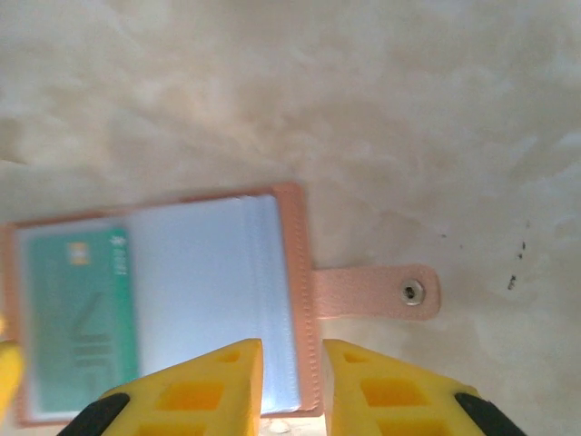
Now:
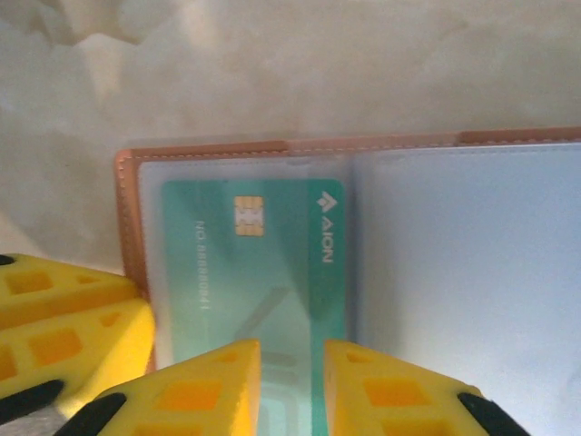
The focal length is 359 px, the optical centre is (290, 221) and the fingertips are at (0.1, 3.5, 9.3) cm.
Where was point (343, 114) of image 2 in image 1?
[124, 192]
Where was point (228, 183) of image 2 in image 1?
[66, 236]
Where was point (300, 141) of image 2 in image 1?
[104, 209]
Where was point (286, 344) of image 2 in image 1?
[103, 328]
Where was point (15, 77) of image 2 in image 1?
out of view
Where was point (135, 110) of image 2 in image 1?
[15, 199]
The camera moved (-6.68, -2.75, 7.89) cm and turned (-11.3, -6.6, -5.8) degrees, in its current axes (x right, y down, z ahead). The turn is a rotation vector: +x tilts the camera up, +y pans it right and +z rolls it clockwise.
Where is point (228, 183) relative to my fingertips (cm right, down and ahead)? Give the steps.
In image 1: (66, 236)
Lens distortion: small
Without the rotation = (66, 236) rotated by (11.3, 6.6, 5.8) degrees = (120, 146)
Shift in x = 120 - 228 = -108 px
Pixels from centre = 120 - 290 = -170 px
Depth = (focal length * move right - pixels from centre * move ahead) / shift = (359 * (-6.68) - (-170) * 7.89) / (-108) = (-2398.12 - (-1341.3)) / (-108) = -1056.82 / (-108) = 9.8 cm
Right of the camera = (x - centre x) * depth / focal length = (228 - 290) * 9.8 / 359 = -1.7 cm
Down from the camera = (y - centre y) * depth / focal length = (183 - 221) * 9.8 / 359 = -1.0 cm
Offset = (right, down, depth) - fingertips = (-1.7, -1.0, 9.8) - (0.1, 3.5, 9.3) = (-1.8, -4.5, 0.5) cm
Is that point where the fingertips would close? no
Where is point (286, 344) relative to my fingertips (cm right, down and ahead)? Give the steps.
In image 1: (103, 328)
Lens distortion: small
Without the rotation = (103, 328) rotated by (11.3, 6.6, 5.8) degrees = (152, 235)
Shift in x = 152 - 286 = -134 px
Pixels from centre = 152 - 290 = -138 px
Depth = (focal length * move right - pixels from centre * move ahead) / shift = (359 * (-6.68) - (-138) * 7.89) / (-134) = (-2398.12 - (-1088.82)) / (-134) = -1309.3 / (-134) = 9.8 cm
Right of the camera = (x - centre x) * depth / focal length = (286 - 290) * 9.8 / 359 = -0.1 cm
Down from the camera = (y - centre y) * depth / focal length = (344 - 221) * 9.8 / 359 = 3.4 cm
Offset = (right, down, depth) - fingertips = (-0.1, 3.4, 9.8) - (0.1, 3.5, 9.3) = (-0.2, -0.1, 0.5) cm
Is that point where the fingertips would close? yes
